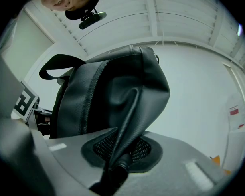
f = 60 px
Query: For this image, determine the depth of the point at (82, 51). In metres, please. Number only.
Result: 1.284
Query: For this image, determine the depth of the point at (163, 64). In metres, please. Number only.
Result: 0.718
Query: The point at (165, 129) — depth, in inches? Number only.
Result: 17.5
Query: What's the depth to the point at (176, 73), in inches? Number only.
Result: 23.6
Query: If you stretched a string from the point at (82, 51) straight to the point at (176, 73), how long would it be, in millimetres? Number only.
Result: 2212
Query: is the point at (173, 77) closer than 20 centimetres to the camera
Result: Nope.
